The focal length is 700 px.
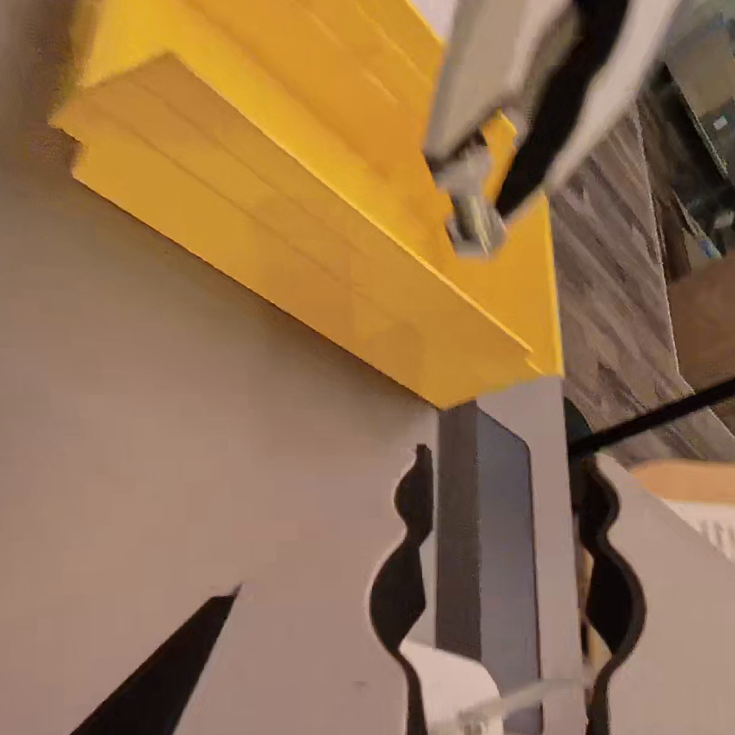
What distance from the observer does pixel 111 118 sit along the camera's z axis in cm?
36.5

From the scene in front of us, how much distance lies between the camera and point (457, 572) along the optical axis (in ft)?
1.54

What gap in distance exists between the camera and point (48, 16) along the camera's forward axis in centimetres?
44.2

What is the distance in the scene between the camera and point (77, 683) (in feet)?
0.93

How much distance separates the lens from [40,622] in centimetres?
28.8

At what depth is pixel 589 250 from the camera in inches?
117.78

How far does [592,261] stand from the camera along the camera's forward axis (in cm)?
296.8

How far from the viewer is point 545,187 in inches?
8.88

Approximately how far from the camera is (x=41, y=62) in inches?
16.74

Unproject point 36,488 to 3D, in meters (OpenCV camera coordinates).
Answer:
(-0.130, 0.055, 0.315)
